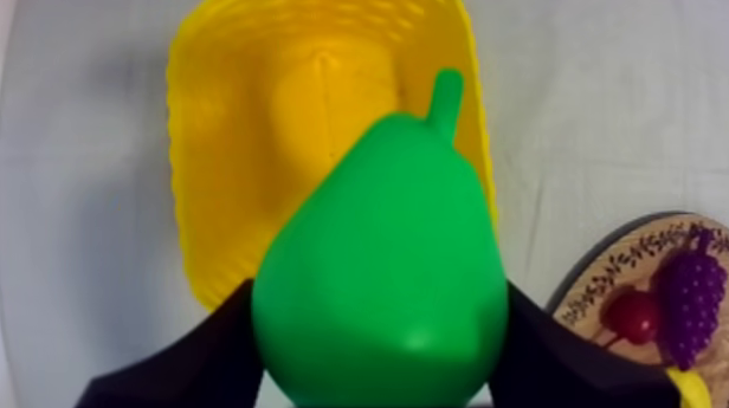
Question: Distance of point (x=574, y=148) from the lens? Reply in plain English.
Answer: The camera is separated from point (x=574, y=148) by 38.8 cm.

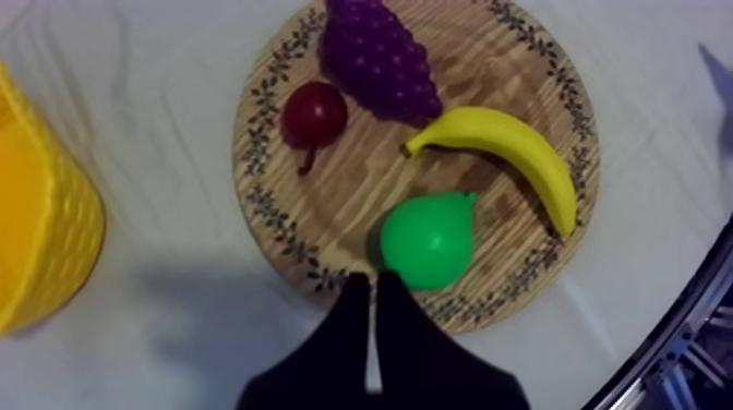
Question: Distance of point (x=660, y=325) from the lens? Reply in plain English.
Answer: The camera is separated from point (x=660, y=325) by 35.9 cm.

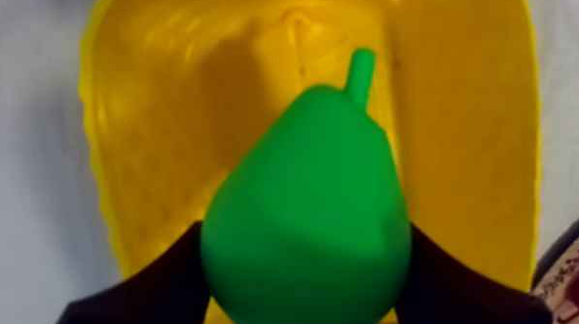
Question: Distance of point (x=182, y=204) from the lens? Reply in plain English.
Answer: The camera is separated from point (x=182, y=204) by 19.7 cm.

